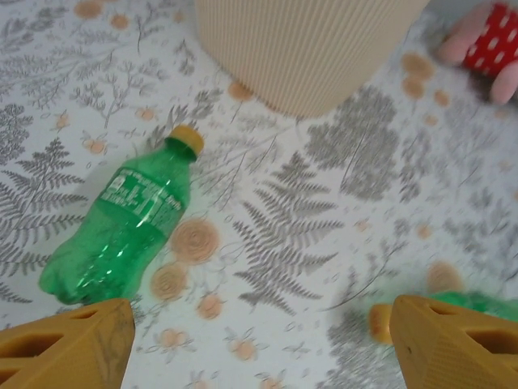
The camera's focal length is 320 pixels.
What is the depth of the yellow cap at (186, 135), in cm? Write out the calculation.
True size ~ 2.8 cm
Opposite edges: (175, 128), (202, 147)
Apparent size = sqrt((202 - 175)**2 + (147 - 128)**2) = 33 px
Distance = focal length * true size / apparent size = 320 * 2.8 / 33 = 27.2 cm
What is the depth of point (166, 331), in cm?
24.7
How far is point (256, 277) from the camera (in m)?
0.275
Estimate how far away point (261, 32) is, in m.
0.272
